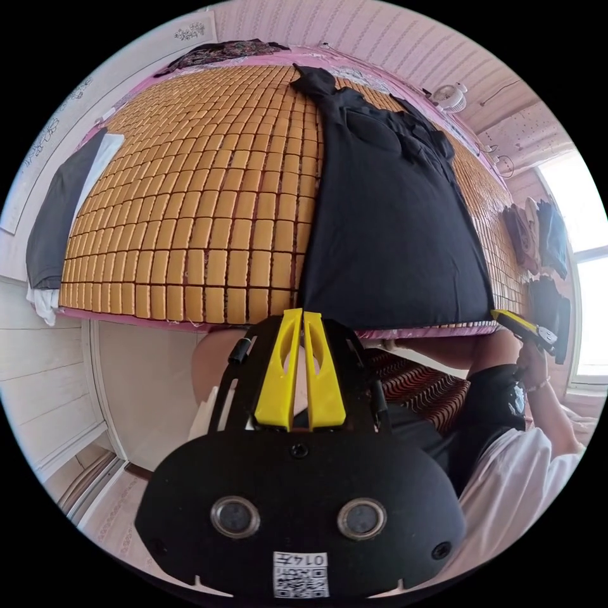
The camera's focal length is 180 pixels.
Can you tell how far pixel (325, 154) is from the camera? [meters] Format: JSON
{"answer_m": 0.284}
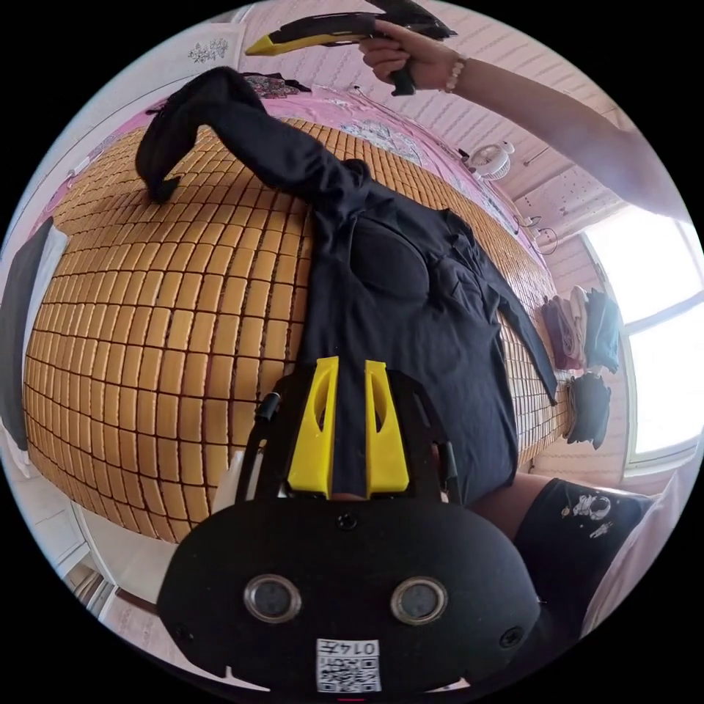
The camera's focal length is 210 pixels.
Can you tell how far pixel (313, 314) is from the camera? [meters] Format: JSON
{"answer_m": 0.277}
